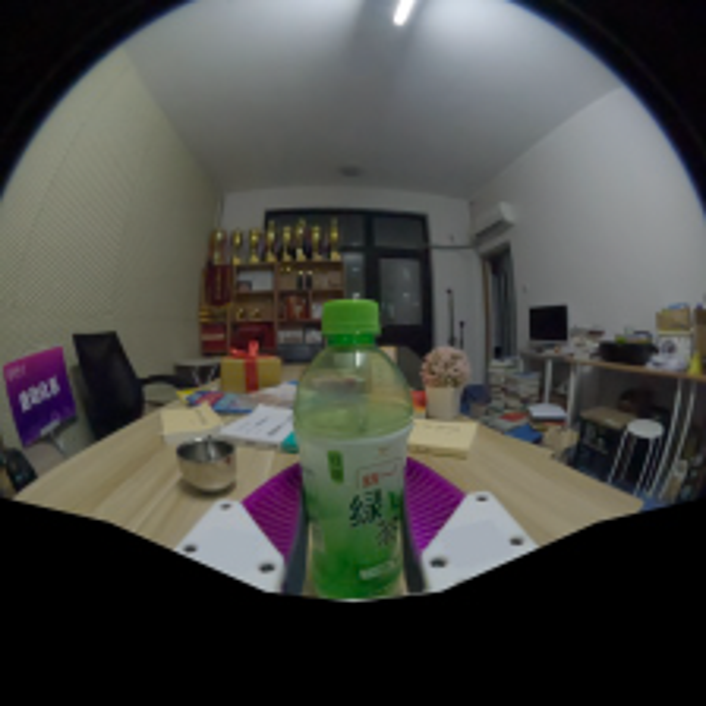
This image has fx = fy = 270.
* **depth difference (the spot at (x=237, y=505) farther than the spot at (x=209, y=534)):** 2 centimeters.
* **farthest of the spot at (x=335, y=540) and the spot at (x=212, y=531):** The spot at (x=335, y=540).
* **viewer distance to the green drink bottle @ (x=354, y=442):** 9 centimeters.
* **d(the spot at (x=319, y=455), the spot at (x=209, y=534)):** 5 centimeters.
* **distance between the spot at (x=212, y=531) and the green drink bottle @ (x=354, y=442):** 6 centimeters.
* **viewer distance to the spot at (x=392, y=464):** 10 centimeters.
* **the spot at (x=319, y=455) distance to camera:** 10 centimeters.
